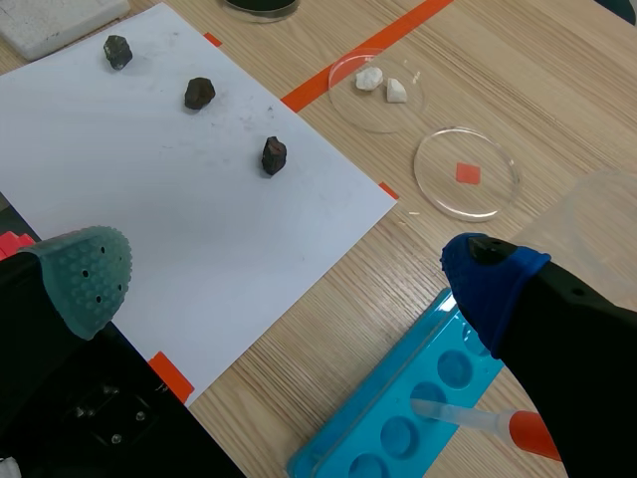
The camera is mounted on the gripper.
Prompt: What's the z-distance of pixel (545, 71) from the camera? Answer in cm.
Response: Maybe 40 centimeters.

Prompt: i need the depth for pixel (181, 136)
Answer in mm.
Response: I'd estimate 314 millimeters.

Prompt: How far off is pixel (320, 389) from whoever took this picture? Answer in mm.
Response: Depth: 254 millimeters.

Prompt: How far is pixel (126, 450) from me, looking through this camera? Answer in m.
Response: 0.22 meters.

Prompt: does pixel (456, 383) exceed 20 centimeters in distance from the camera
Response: Yes

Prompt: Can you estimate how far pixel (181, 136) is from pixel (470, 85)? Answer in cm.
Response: It's about 27 centimeters.

